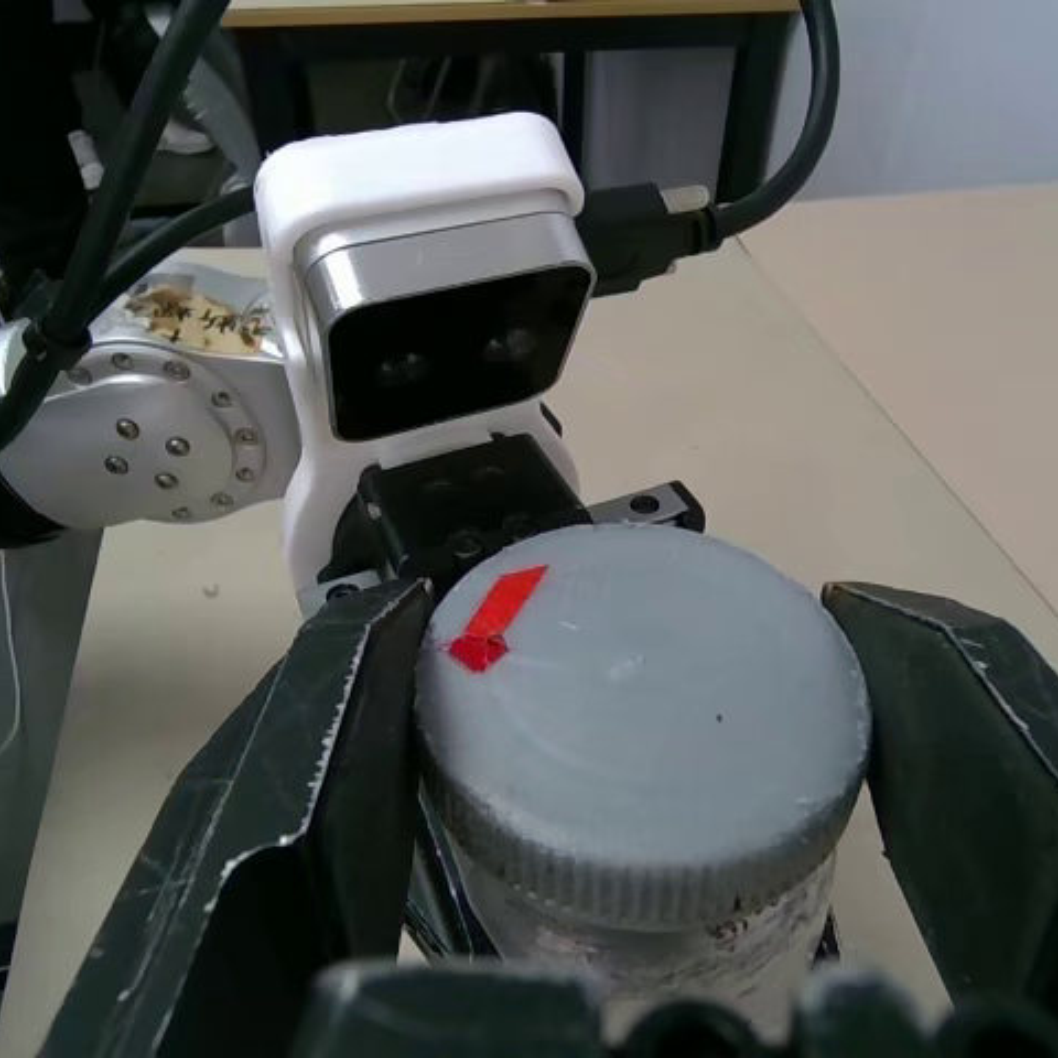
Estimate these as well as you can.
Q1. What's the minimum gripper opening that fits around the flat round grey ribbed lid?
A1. 4.4 cm.

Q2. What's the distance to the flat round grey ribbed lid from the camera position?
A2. 8.3 cm.

